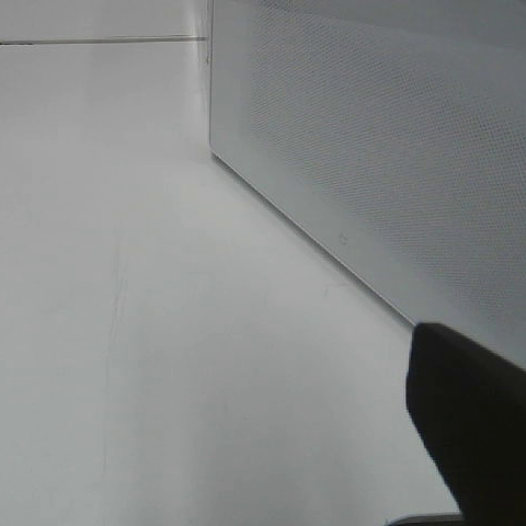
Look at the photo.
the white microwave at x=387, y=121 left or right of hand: right
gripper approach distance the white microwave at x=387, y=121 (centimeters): 23.2
